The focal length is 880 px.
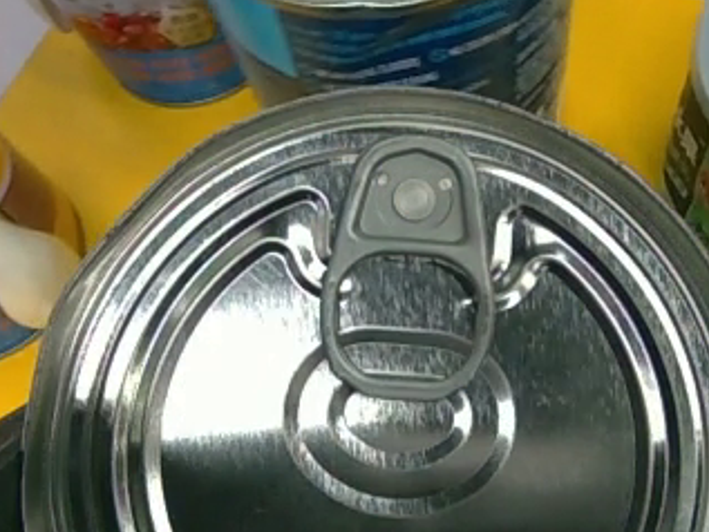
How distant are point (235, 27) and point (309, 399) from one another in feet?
0.327

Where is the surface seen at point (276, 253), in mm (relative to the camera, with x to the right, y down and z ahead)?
(-9, -1, 104)

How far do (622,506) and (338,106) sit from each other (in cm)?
5.6

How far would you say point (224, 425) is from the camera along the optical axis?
101 millimetres

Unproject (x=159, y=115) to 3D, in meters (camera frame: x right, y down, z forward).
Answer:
(-0.063, -0.049, 0.287)

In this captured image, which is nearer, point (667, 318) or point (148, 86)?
point (667, 318)

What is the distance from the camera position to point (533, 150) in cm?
10.2

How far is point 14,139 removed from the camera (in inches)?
11.44

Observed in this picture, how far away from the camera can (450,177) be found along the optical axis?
0.103m

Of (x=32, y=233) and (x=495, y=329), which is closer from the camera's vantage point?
(x=495, y=329)

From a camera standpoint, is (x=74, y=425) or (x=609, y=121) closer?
(x=74, y=425)

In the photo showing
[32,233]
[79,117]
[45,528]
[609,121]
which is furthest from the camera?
[79,117]

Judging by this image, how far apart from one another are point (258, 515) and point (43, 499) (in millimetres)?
23

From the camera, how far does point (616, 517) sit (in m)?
0.095

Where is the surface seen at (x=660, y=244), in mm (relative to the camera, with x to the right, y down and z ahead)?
(35, -2, 99)

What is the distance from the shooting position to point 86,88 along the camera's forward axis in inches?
11.61

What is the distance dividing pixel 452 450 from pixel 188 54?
0.192m

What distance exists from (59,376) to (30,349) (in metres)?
0.173

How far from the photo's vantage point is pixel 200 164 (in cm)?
10.3

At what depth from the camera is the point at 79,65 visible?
0.299m

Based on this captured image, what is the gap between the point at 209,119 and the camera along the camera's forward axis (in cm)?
28.4

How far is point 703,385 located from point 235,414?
5.3cm

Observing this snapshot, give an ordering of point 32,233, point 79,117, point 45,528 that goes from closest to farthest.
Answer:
1. point 45,528
2. point 32,233
3. point 79,117
